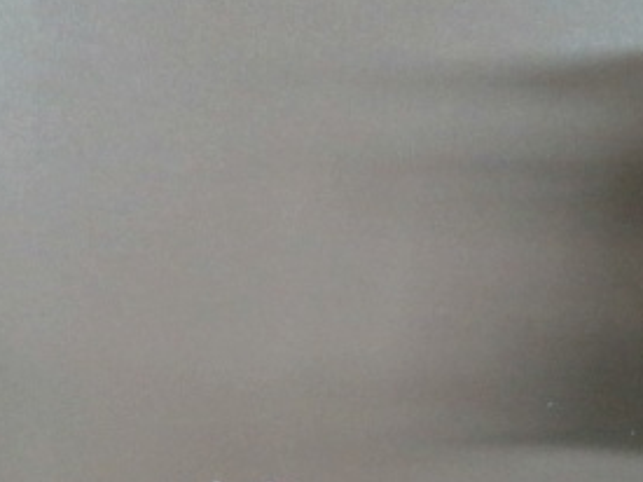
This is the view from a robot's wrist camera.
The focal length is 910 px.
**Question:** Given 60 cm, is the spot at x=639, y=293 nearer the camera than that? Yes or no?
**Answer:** Yes.

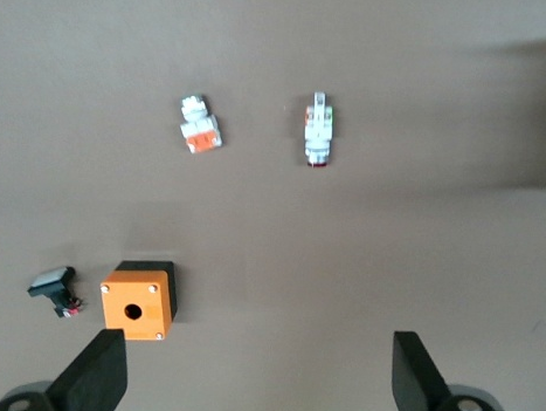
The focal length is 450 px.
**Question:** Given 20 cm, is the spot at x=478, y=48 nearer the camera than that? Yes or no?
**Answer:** No.

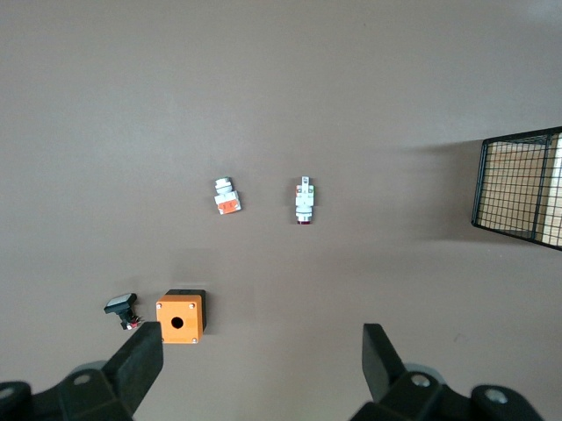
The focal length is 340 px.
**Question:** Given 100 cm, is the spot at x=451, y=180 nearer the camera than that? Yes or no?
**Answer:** Yes.

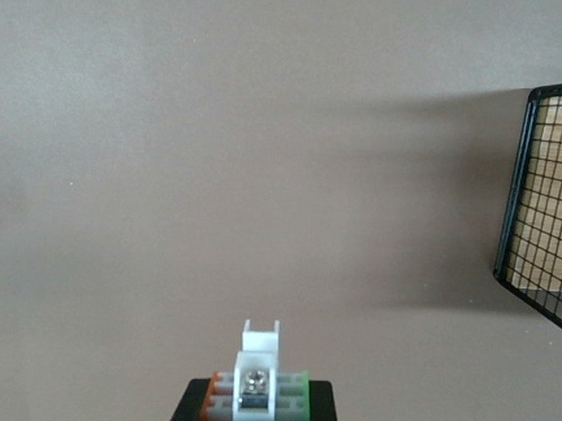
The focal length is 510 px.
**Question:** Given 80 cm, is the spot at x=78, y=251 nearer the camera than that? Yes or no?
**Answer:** Yes.

